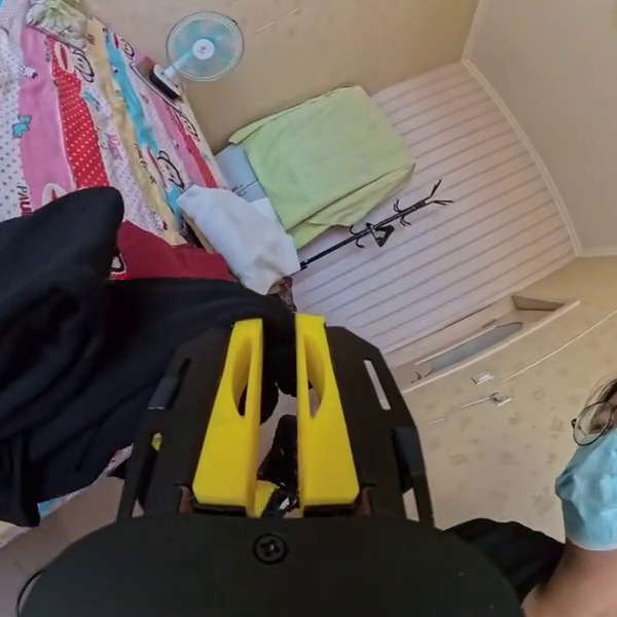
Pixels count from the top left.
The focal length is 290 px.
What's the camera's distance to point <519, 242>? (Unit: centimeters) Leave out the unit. 212.3
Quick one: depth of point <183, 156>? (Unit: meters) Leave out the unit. 0.982
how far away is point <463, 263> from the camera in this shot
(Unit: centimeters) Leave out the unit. 224.5
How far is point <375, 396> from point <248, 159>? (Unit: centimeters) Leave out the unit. 233.9
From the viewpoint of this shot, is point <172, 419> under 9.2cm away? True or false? True
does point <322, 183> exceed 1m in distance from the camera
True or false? True
